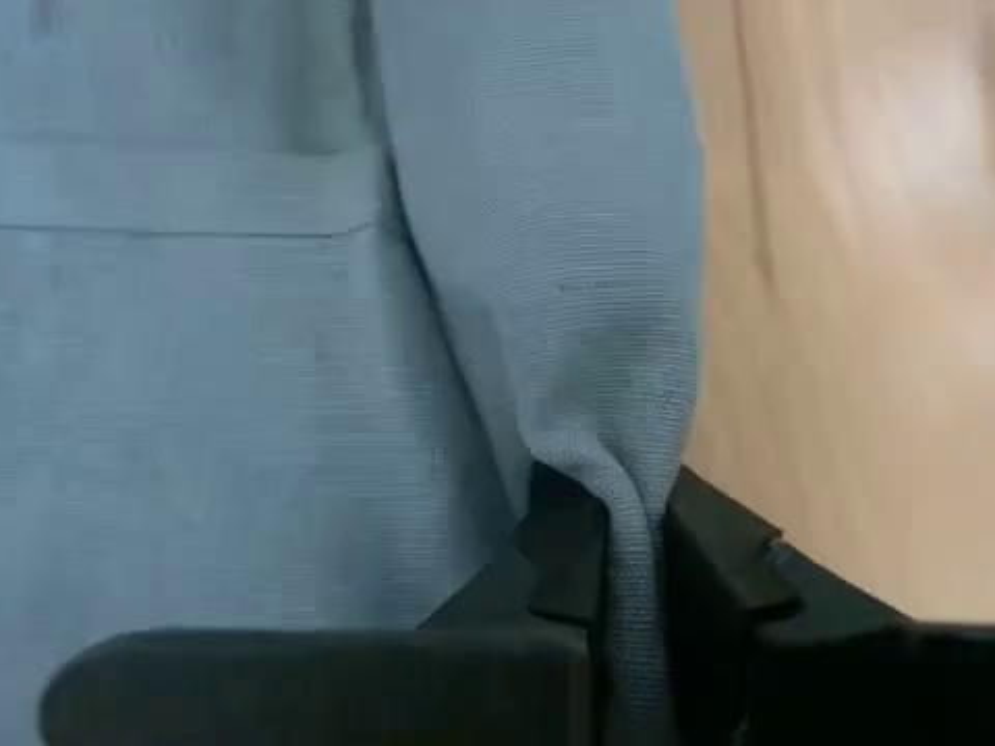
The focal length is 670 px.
Since the towel near (614,477) won't move, the cloth near (197,311) must go to the right in the image to meet it.
The vertical direction in the picture that takes the towel near (614,477) to the cloth near (197,311) is up.
